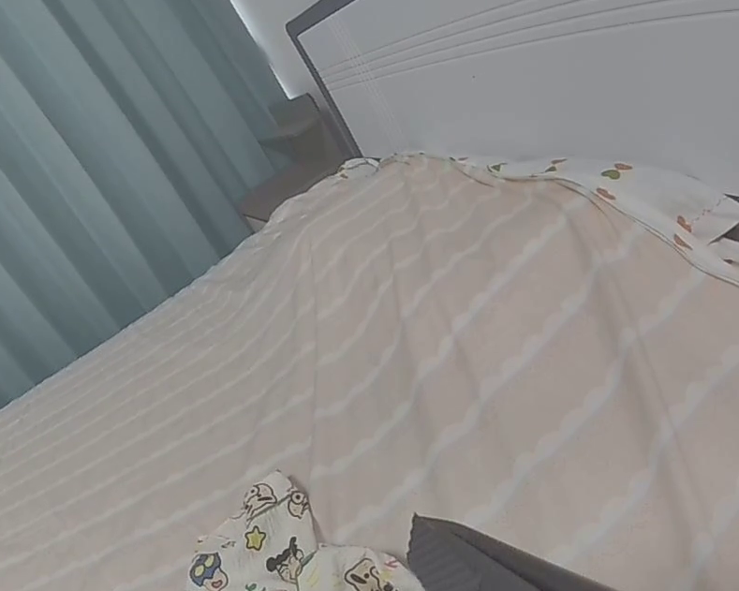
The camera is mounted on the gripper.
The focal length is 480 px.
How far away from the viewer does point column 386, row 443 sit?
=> 529 millimetres.
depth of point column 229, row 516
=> 527 millimetres.
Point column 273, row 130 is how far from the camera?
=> 1646 millimetres.
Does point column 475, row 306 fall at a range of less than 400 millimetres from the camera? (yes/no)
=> No.
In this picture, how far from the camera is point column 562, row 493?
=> 388 millimetres.
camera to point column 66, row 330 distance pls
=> 1386 millimetres.
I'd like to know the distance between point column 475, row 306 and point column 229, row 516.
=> 362 millimetres.
